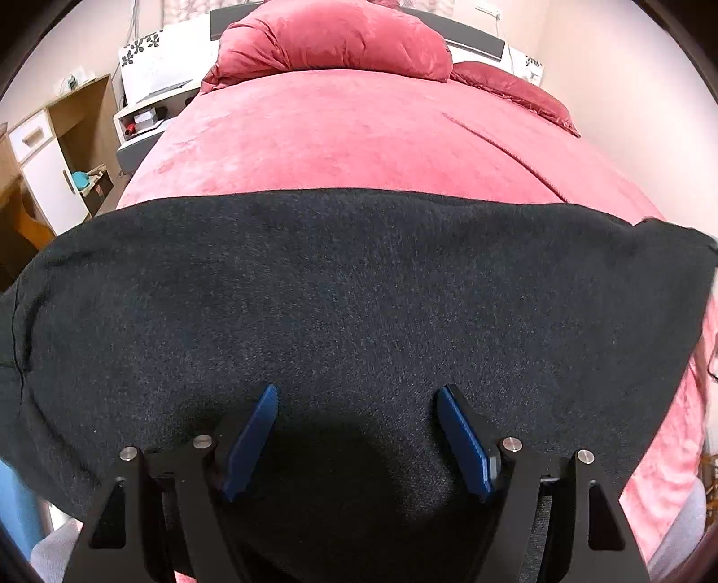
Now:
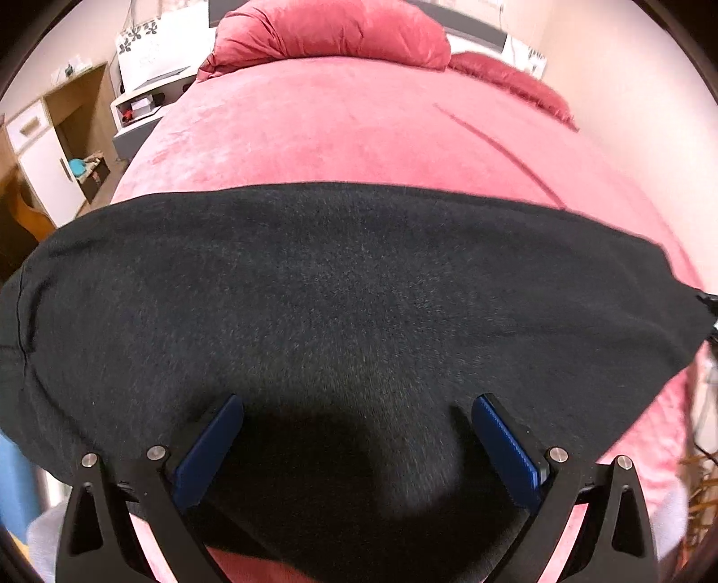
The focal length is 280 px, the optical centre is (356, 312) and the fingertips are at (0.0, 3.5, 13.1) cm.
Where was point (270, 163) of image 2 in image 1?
[285, 172]
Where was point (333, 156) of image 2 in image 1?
[350, 164]
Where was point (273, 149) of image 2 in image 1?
[285, 157]
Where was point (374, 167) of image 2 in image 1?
[393, 175]
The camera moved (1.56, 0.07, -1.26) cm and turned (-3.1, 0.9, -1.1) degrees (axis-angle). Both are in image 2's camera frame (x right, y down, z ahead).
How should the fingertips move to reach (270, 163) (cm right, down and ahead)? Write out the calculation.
Match in image 1: (285, 172)
Lens distortion: too large to triangulate
Estimated depth ≈ 23.2 cm
Right of the camera ≈ -8.2 cm
Down from the camera ≈ -14.3 cm
From the fingertips = (right, down, depth) − fingertips = (-8.2, -14.3, 23.2) − (0.0, 3.5, 13.1) = (-8.2, -17.8, 10.1) cm
If I closed now, would that point be between the fingertips? no
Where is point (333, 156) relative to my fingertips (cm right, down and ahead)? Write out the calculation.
Match in image 1: (350, 164)
Lens distortion: too large to triangulate
Estimated depth ≈ 24.1 cm
Right of the camera ≈ -2.2 cm
Down from the camera ≈ -15.2 cm
From the fingertips = (right, down, depth) − fingertips = (-2.2, -15.2, 24.1) − (0.0, 3.5, 13.1) = (-2.2, -18.7, 11.0) cm
If I closed now, would that point be between the fingertips? no
